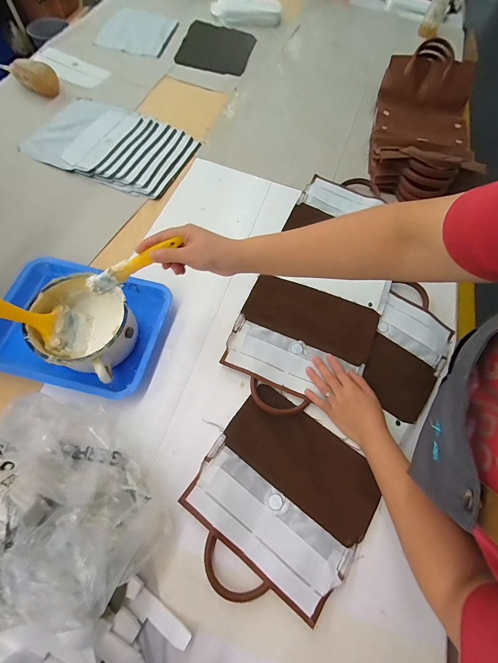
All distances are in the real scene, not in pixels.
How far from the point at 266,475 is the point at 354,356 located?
0.838ft

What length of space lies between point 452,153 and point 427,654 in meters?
0.98

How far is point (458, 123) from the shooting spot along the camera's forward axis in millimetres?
816

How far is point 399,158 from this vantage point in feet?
2.16

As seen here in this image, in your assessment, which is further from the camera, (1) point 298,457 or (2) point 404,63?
(2) point 404,63

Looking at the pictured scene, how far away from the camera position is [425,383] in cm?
51.0

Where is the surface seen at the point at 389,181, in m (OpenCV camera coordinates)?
(0.346, -0.369, 0.699)

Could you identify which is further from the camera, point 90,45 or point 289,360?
point 90,45

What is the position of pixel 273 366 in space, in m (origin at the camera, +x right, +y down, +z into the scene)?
(0.044, 0.063, 0.505)

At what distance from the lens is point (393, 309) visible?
0.56m

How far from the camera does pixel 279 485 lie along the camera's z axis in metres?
0.43

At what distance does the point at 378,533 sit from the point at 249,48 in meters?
1.41

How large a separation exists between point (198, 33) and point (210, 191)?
775 mm

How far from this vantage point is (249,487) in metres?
0.43

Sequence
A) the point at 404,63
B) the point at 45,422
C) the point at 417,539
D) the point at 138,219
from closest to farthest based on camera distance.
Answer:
the point at 417,539 < the point at 45,422 < the point at 138,219 < the point at 404,63

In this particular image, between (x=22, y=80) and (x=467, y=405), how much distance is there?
1180 millimetres

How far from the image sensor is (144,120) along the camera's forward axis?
2.484 feet

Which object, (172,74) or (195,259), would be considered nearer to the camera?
(195,259)

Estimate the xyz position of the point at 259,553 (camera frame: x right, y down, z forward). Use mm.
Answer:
(14, 308, 395)

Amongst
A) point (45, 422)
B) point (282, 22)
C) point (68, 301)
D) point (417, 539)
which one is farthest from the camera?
point (282, 22)

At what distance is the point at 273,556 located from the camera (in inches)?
15.45

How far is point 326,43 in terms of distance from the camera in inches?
43.08

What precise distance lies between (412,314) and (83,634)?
673 millimetres
